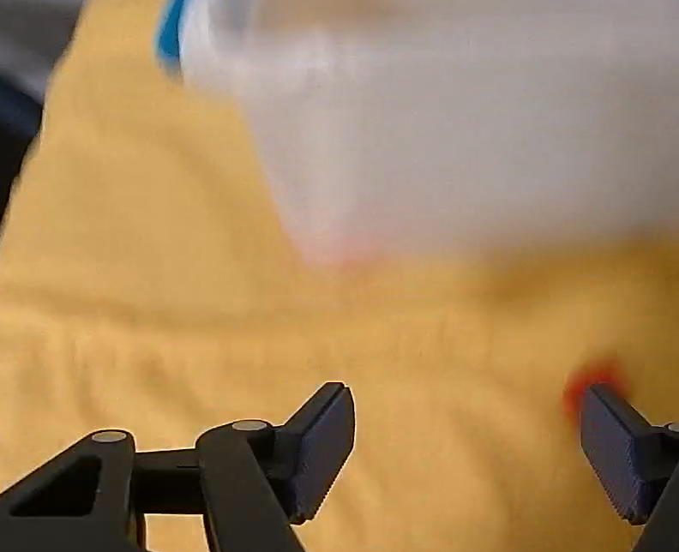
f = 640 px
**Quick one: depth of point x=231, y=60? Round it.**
about 7 in

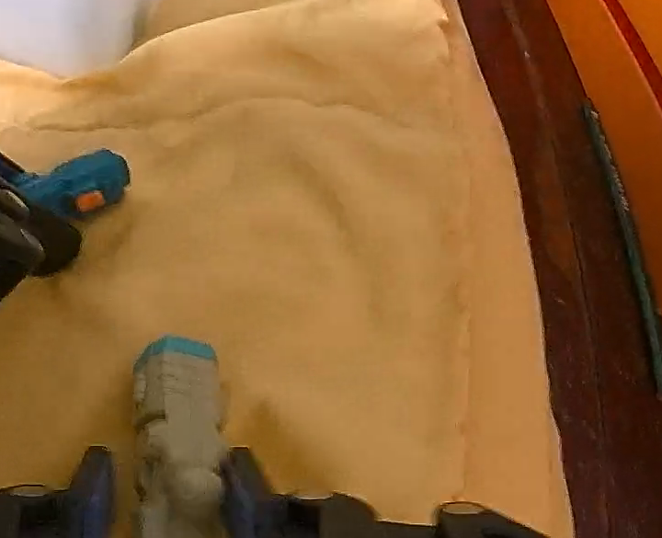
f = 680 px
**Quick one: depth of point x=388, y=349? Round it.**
about 8 in

